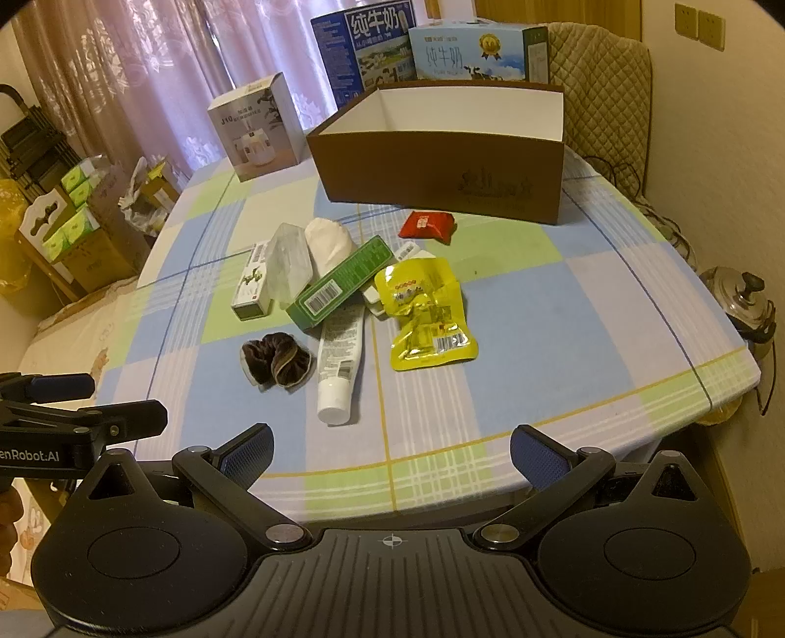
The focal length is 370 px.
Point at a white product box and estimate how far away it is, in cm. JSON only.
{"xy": [254, 118], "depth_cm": 55.5}
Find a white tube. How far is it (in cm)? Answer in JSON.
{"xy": [342, 329], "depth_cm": 36.6}
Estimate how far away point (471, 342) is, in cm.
32.7
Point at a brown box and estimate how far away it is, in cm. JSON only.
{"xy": [464, 147], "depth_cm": 37.4}
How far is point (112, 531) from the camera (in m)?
0.045
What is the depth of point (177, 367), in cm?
39.1
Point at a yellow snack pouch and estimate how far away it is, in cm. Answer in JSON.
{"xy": [418, 291], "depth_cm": 34.0}
